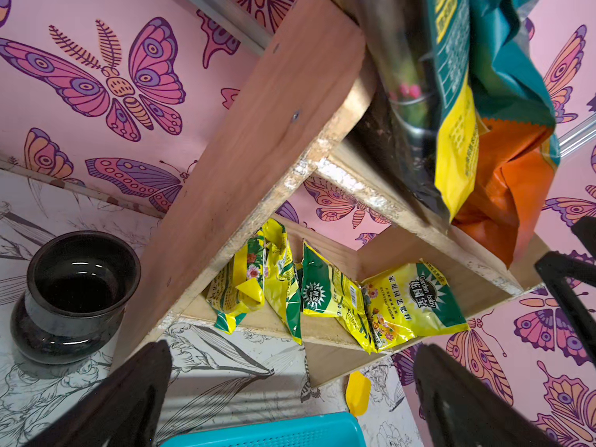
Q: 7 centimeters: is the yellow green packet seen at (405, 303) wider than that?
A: yes
